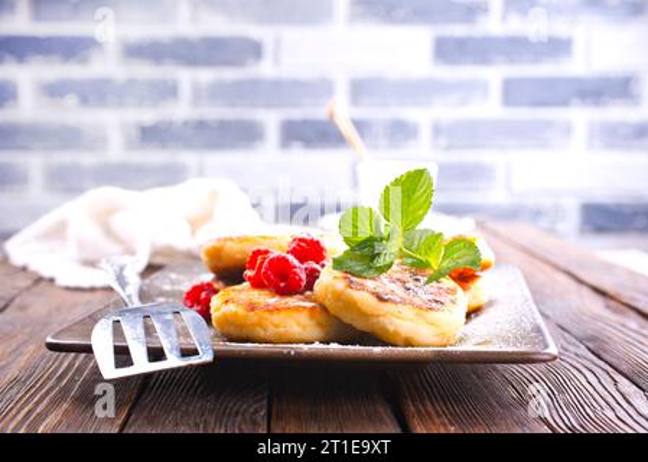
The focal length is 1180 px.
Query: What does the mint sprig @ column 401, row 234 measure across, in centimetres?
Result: approximately 6.9 cm
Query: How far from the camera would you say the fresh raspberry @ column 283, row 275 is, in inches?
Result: approximately 23.6 in
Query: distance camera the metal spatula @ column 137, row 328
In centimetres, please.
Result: approximately 56.1 cm
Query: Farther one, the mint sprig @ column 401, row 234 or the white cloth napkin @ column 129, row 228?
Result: the white cloth napkin
